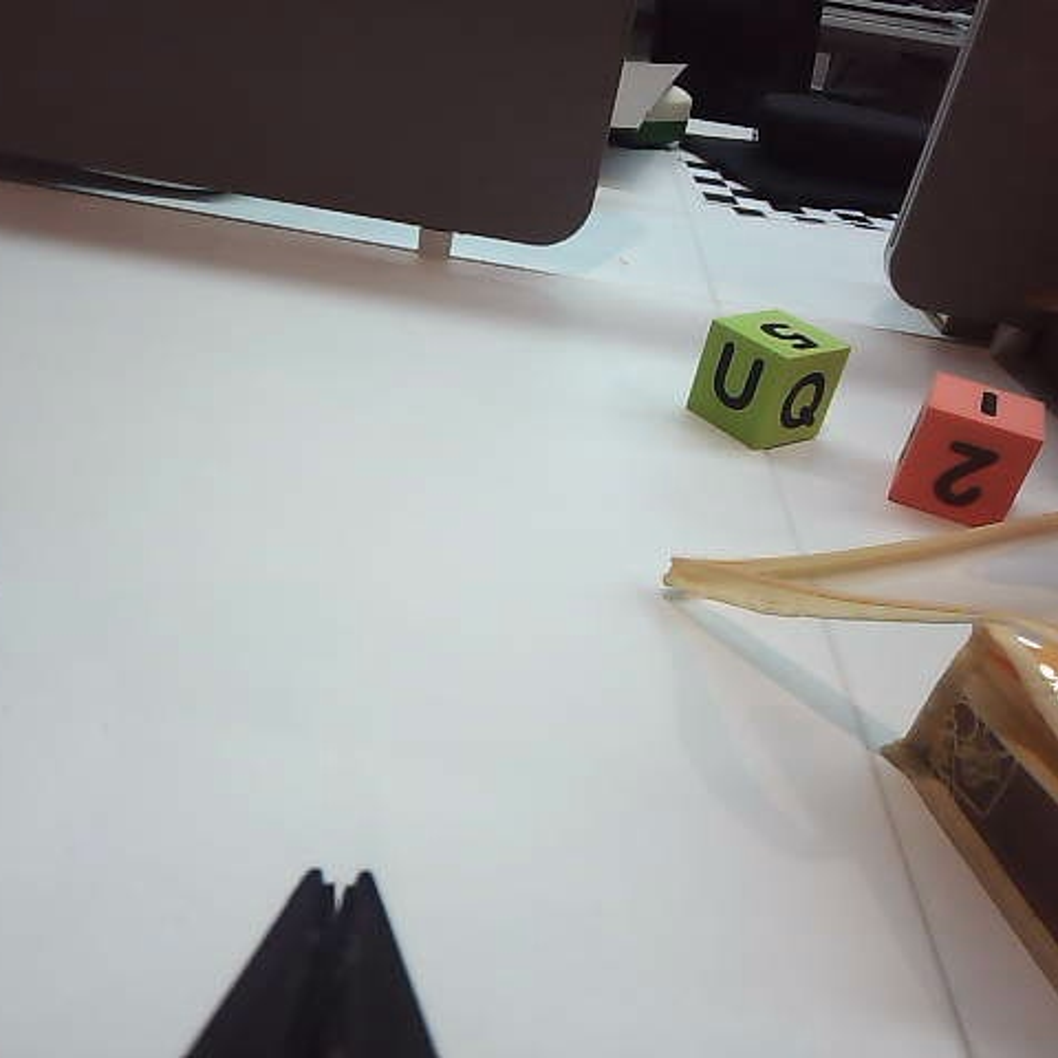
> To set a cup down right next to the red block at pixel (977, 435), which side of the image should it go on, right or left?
Right.
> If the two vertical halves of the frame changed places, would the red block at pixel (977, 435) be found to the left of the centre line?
Yes.
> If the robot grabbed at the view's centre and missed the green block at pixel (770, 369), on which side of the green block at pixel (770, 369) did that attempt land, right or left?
Left.
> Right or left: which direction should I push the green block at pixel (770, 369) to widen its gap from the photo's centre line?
Right.
